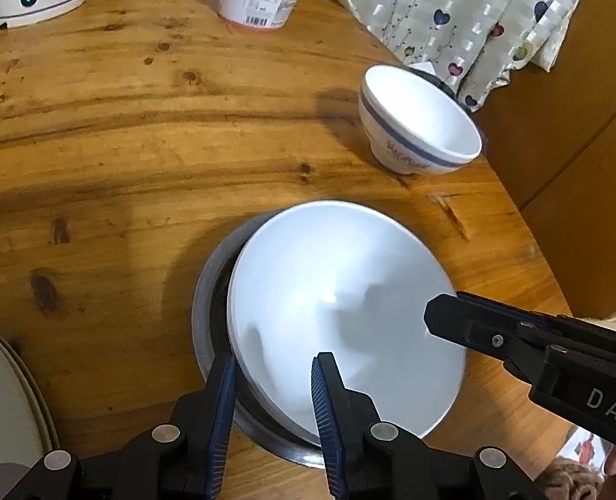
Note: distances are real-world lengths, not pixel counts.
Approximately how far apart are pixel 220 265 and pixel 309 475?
114mm

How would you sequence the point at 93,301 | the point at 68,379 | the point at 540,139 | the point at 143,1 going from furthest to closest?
1. the point at 540,139
2. the point at 143,1
3. the point at 93,301
4. the point at 68,379

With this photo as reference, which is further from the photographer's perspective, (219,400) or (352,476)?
(219,400)

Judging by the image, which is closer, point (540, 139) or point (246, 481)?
point (246, 481)

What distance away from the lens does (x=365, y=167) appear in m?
0.294

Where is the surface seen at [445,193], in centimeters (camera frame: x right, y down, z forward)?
(12.9, -5.4, 32.0)

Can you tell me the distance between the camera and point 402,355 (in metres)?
0.160

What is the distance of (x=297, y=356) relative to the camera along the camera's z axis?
0.147 m

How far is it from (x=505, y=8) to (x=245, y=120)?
2.806ft

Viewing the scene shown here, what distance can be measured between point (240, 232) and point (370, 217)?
0.200 ft

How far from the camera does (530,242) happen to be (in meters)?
0.343

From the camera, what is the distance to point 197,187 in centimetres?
22.3

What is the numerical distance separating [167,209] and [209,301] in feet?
0.294

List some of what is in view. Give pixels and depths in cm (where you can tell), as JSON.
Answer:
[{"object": "large white bowl", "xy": [344, 289], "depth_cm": 16.9}, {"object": "metal bowl", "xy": [209, 313], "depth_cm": 14.2}, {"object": "blue-banded white bowl", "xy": [420, 125]}, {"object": "round wooden table", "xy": [97, 143], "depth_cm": 21.4}]

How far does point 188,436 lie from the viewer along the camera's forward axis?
7.4cm

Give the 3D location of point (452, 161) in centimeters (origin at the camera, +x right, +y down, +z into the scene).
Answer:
(10.9, -6.7, 25.1)

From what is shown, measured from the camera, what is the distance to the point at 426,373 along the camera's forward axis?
15.1 cm

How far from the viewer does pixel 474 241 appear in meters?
0.299
